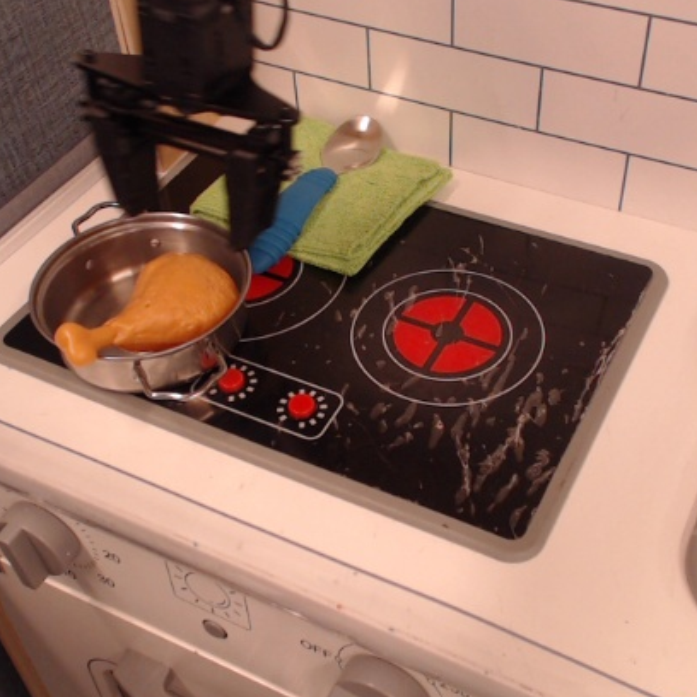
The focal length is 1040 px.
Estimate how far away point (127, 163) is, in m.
0.450
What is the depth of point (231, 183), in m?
0.427
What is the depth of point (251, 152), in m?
0.416
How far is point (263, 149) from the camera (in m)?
0.419
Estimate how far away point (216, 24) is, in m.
0.407
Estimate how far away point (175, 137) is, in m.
0.437
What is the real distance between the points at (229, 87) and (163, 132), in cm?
3.6
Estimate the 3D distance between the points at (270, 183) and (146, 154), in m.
0.067
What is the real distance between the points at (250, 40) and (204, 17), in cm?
4.1
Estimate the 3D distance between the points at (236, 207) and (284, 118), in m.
0.046
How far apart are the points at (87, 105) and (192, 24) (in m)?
0.077
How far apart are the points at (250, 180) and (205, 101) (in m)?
0.035
